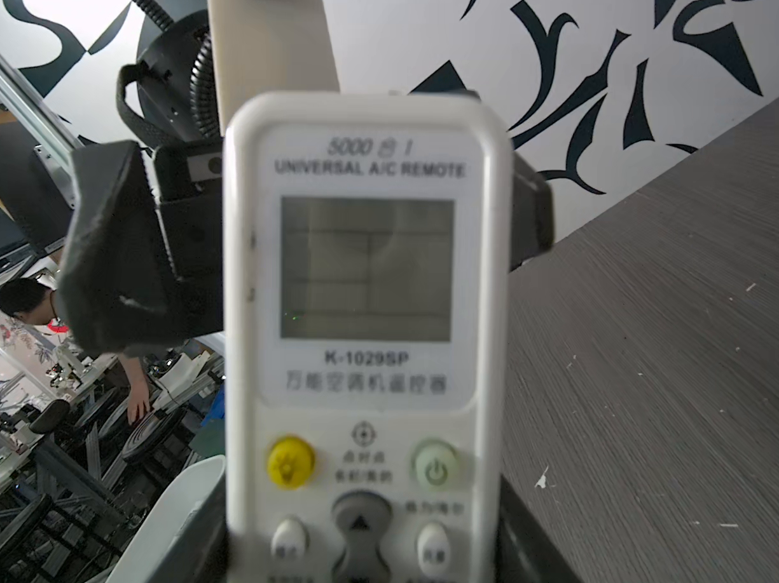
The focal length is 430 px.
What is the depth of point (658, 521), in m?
0.29
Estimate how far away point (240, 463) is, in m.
0.07
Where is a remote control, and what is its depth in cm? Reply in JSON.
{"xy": [364, 183], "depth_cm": 7.0}
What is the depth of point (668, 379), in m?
0.36
